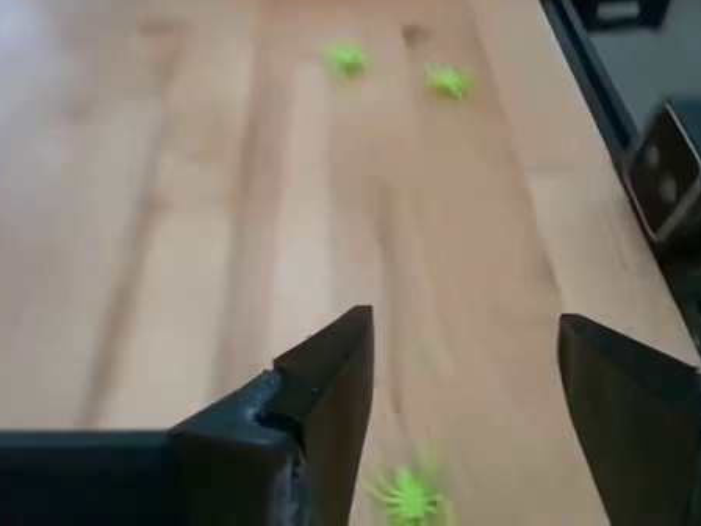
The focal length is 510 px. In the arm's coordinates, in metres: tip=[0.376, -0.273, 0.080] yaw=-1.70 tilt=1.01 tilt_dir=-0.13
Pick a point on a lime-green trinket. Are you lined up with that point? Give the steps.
Lime-green trinket: at (409, 497)
Spot straight below the gripper: (448, 448)
Gap right in the picture ~ -0.013 m
Gap up in the picture ~ -0.017 m
Picture right, in the arm's axes = (cos(yaw), sin(yaw)) = (cos(-1.70), sin(-1.70)) = (-0.129, -0.992)
Picture up, in the arm's axes = (-sin(yaw), cos(yaw)) = (0.992, -0.129)
Move = gap right * picture right + gap up * picture up = -0.013 * (-0.129, -0.992) + (-0.017) * (0.992, -0.129) = (-0.015, 0.015) m
Goal = tip + move = (0.376, -0.273) + (-0.015, 0.015) = (0.361, -0.258) m
Distance to move = sqrt((-0.015)**2 + 0.015**2) = 0.021 m
Lined up (within 0.02 m)? 0.021 >= 0.02, so no
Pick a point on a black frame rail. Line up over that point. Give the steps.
Black frame rail: at (600, 105)
Spot straight below the gripper: (448, 448)
Gap right in the picture ~ 0.089 m
Gap up in the picture ~ 0.178 m
Picture right, in the arm's axes = (cos(yaw), sin(yaw)) = (cos(-1.70), sin(-1.70)) = (-0.129, -0.992)
Picture up, in the arm's axes = (-sin(yaw), cos(yaw)) = (0.992, -0.129)
Move = gap right * picture right + gap up * picture up = 0.089 * (-0.129, -0.992) + 0.178 * (0.992, -0.129) = (0.165, -0.111) m
Goal = tip + move = (0.376, -0.273) + (0.165, -0.111) = (0.541, -0.384) m
Distance to move = sqrt(0.165**2 + (-0.111)**2) = 0.199 m
Lined up already (within 0.02 m)? 0.199 >= 0.02, so no
